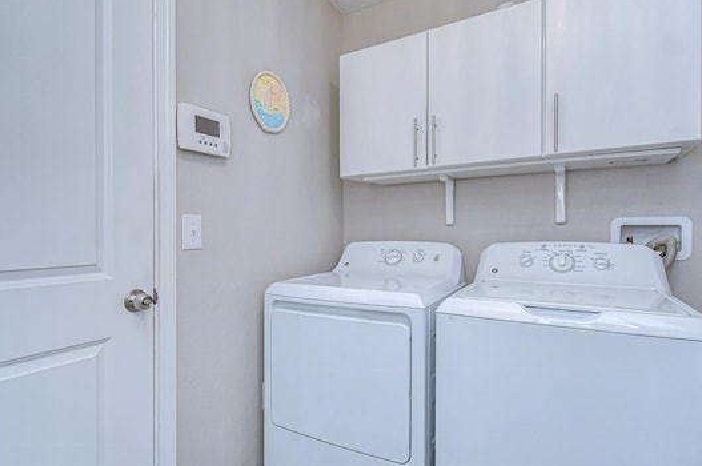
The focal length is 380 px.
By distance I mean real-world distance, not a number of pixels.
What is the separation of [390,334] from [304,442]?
61cm

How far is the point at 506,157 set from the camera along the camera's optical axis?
1575 mm

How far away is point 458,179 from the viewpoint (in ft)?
6.52

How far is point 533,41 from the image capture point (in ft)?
4.95

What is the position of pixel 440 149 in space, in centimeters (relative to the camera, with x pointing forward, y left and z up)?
(171, -41, 38)

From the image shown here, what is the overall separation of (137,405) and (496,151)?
164cm

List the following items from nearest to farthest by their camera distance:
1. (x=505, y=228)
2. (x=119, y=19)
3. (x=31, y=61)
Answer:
(x=31, y=61) → (x=119, y=19) → (x=505, y=228)

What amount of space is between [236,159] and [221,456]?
122cm

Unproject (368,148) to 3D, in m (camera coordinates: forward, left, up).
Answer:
(1.89, -0.09, 0.43)

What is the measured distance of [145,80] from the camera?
1.23 metres

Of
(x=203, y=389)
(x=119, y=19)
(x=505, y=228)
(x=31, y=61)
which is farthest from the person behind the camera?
(x=505, y=228)

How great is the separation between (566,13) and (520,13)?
0.17 m

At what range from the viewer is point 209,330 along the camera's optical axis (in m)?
1.49

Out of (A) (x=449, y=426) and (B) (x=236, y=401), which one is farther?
(B) (x=236, y=401)

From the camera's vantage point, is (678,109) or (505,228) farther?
(505,228)

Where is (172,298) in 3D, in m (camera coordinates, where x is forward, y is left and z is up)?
(1.32, 0.63, -0.23)

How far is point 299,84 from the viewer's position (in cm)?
197

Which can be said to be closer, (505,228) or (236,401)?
(236,401)

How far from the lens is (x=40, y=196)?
99 cm

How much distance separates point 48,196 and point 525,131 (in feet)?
5.42

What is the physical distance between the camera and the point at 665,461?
0.99m

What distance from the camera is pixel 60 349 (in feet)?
3.44

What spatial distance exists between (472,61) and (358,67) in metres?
0.57
